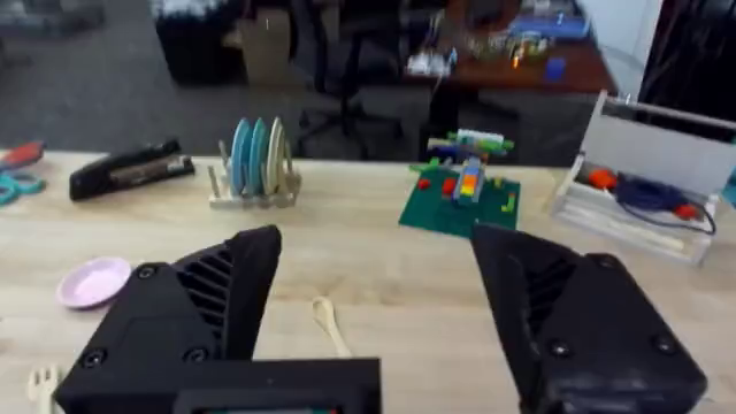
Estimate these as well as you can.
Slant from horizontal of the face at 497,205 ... 3°
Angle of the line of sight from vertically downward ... 52°
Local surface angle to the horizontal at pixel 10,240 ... 0°
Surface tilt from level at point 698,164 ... 84°
